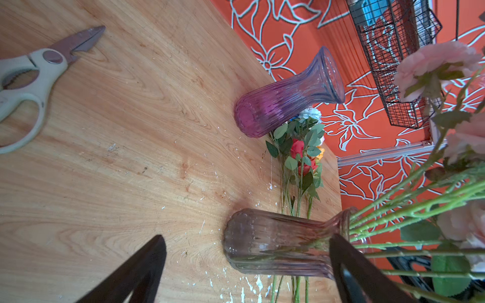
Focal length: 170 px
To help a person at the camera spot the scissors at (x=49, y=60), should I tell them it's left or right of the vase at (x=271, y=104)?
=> Left.
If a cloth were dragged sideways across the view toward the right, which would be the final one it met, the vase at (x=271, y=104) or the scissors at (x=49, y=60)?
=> The vase.
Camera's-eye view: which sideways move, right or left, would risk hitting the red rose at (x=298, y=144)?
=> Right.
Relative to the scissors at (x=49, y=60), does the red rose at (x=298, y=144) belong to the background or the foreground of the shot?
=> The background.
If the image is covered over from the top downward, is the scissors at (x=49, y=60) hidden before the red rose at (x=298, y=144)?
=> Yes.
